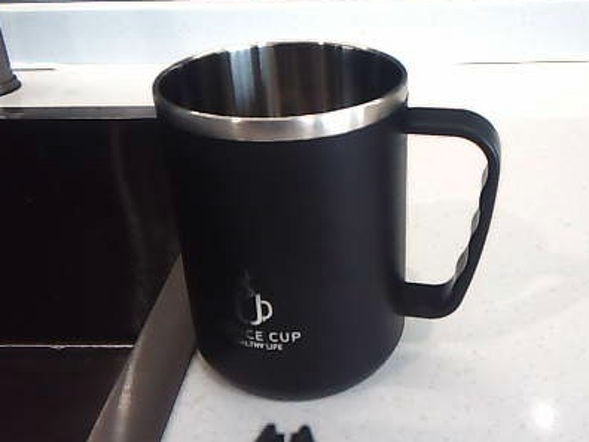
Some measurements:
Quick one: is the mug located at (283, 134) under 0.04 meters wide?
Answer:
no
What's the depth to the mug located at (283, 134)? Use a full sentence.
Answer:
Seen from the camera, the mug located at (283, 134) lies at a depth of 189 millimeters.
